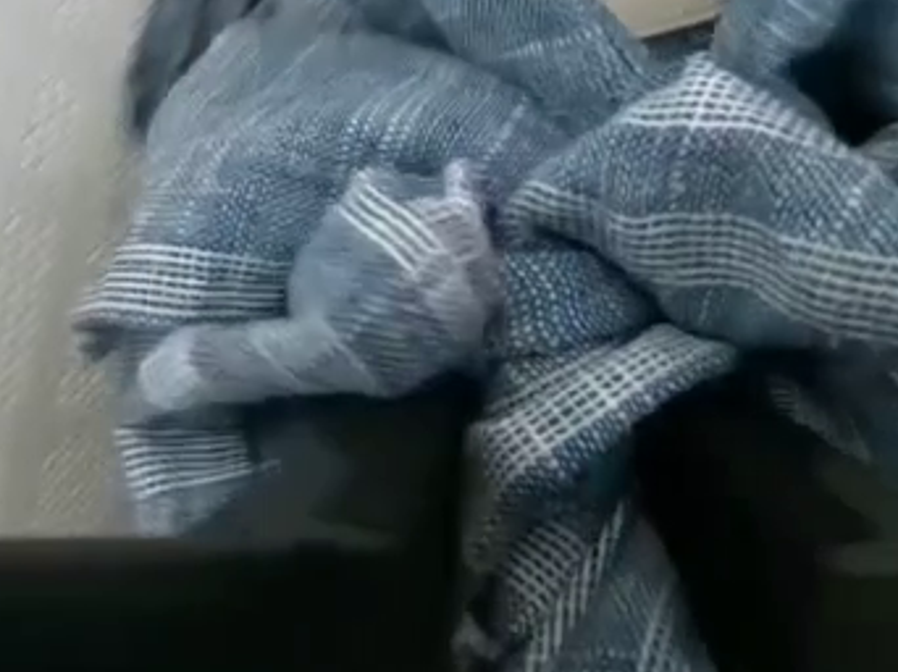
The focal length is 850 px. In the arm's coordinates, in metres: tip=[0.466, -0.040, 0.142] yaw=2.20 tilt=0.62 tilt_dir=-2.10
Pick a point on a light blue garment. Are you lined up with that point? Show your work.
Light blue garment: pixel (547, 429)
Going straight down, the gripper lands at: (547, 363)
Gap right in the picture ≈ 0.005 m
Gap up in the picture ≈ -0.006 m
Picture right, in the arm's axes = (cos(yaw), sin(yaw)) = (cos(2.20), sin(2.20)) = (-0.589, 0.808)
Picture up, in the arm's axes = (-sin(yaw), cos(yaw)) = (-0.808, -0.589)
Move = gap right × picture right + gap up × picture up = 0.005 × (-0.589, 0.808) + (-0.006) × (-0.808, -0.589) = (0.002, 0.008) m
Target = tip + move = (0.466, -0.040) + (0.002, 0.008) = (0.468, -0.032) m
Length of the move = √(0.002² + 0.008²) = 0.008 m
Lined up (within 0.02 m)? 0.008 < 0.02, so yes
